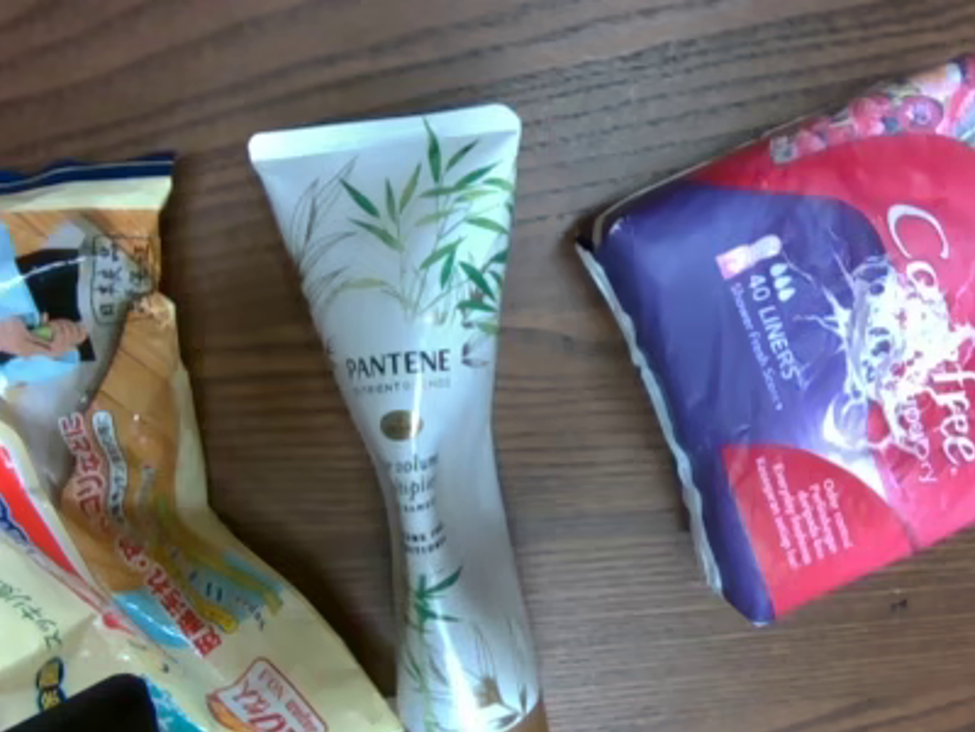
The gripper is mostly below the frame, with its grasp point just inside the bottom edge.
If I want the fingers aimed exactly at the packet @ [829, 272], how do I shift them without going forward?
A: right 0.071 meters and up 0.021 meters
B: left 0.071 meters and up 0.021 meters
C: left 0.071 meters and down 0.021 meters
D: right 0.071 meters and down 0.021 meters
A
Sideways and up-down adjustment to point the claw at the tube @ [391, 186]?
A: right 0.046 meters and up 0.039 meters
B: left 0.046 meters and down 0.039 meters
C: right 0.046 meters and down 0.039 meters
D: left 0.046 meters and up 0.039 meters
D
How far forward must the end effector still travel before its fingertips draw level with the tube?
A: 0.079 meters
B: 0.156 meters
B
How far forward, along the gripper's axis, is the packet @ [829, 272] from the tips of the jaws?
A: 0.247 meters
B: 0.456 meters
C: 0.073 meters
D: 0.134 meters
D
